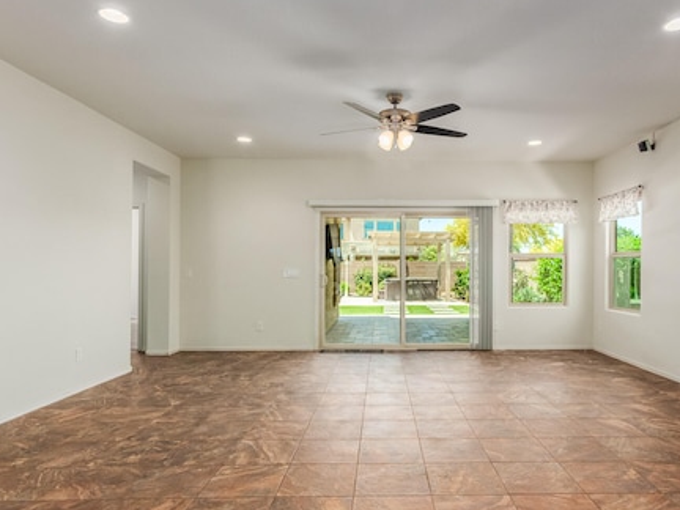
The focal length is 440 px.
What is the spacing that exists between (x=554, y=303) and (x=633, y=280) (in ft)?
3.88

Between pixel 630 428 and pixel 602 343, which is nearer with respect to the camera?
pixel 630 428

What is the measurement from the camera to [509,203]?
600 cm

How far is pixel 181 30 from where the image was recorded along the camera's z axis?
3091mm

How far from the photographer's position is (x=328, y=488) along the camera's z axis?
228 centimetres

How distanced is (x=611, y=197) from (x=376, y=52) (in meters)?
3.98

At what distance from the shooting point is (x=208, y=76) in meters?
3.77

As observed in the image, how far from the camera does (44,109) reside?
4.15 metres

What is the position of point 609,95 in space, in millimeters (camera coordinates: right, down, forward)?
(2422, -1433, 3640)

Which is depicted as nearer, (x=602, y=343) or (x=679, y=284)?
(x=679, y=284)

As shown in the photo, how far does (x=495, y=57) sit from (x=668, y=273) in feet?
10.3

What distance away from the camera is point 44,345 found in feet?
13.4

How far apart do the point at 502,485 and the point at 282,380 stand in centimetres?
291

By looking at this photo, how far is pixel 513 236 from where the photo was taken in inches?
241

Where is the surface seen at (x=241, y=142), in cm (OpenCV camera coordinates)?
(-116, -137, 565)

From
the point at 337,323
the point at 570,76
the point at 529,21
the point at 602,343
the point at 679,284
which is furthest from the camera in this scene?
the point at 337,323

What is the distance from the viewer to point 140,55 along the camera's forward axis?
138 inches

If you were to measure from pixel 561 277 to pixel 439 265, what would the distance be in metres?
1.79

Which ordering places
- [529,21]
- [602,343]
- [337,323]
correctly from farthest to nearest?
[337,323], [602,343], [529,21]

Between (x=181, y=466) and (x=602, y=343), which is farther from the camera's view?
(x=602, y=343)

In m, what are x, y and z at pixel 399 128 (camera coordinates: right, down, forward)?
(0.53, -1.09, 3.78)

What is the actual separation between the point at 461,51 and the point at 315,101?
152 centimetres

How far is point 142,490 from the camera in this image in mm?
2403
